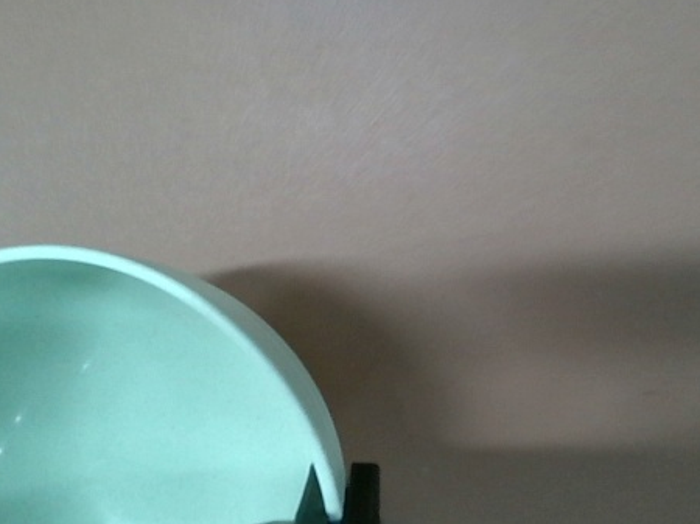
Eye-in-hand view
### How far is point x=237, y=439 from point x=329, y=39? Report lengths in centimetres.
13cm.

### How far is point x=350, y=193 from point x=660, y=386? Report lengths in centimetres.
11cm.

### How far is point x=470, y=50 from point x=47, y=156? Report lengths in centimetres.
15cm.

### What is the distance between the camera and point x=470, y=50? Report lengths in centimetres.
18cm.

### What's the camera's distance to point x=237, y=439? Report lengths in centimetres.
19cm.

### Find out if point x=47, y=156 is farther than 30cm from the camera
No.

